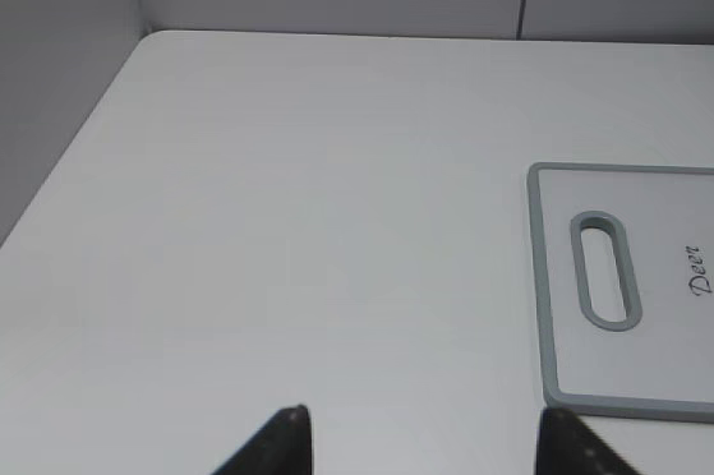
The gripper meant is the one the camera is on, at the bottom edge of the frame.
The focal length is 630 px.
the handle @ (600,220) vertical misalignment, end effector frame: down: 4.6cm
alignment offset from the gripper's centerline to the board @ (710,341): right: 18.6cm, then down: 10.0cm
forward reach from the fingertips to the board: 26.3cm
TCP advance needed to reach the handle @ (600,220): 36.0cm
